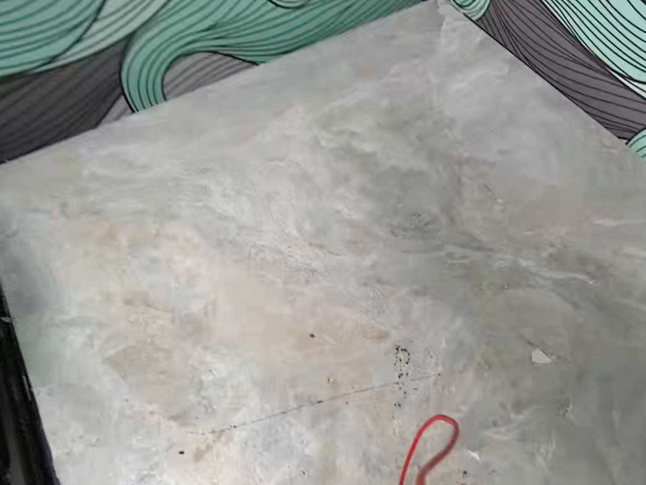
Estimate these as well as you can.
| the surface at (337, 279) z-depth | 46.6cm |
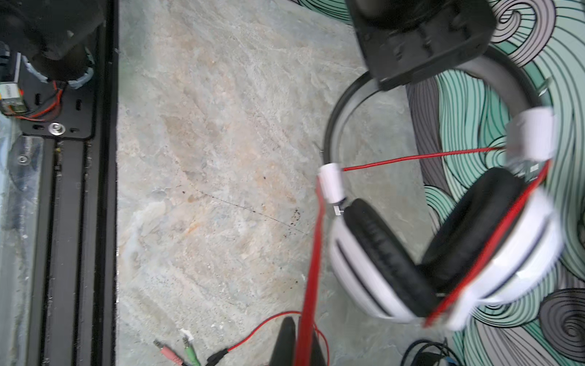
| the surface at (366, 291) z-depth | 17.6cm |
